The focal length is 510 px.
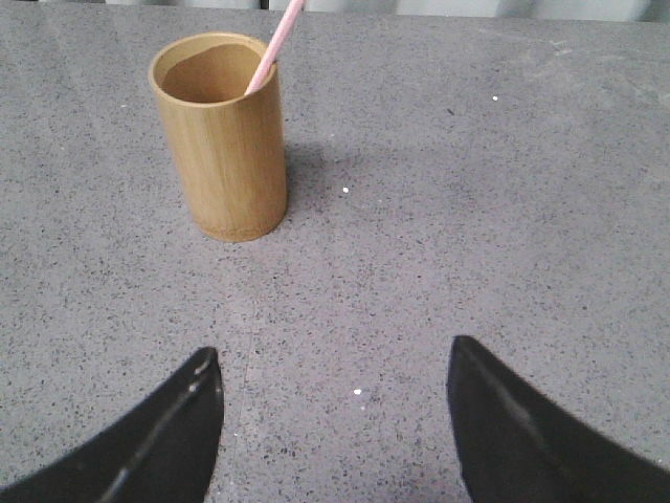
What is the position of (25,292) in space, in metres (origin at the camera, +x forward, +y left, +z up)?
(0.369, 0.217, -0.038)

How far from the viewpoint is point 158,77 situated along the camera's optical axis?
322 mm

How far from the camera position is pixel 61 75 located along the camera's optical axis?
53.6 centimetres

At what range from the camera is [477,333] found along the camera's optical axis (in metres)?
0.358

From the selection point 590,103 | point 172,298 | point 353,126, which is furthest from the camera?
point 590,103

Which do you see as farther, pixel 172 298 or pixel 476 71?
pixel 476 71

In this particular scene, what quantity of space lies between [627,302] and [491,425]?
0.345m

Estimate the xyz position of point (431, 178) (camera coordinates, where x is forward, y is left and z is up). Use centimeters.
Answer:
(45.5, -8.8, 5.3)

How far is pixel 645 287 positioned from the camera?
386 millimetres

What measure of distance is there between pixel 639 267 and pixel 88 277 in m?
0.414

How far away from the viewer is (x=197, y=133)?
12.36 inches

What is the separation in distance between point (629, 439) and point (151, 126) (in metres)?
0.453

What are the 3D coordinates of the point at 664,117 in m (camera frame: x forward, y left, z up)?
(0.519, -0.332, 0.121)

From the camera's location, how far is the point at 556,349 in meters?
0.352

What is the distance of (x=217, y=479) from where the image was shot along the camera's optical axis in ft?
0.962

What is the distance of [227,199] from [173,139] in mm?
55

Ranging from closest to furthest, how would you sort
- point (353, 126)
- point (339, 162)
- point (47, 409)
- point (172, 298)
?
point (47, 409)
point (172, 298)
point (339, 162)
point (353, 126)

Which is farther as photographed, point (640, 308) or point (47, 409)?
point (640, 308)

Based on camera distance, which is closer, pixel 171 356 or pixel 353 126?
pixel 171 356

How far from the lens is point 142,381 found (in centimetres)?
32.9

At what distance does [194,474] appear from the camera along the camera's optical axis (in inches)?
3.57

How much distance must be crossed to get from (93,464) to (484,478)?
65 millimetres

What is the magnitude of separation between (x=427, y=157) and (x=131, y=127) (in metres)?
0.278
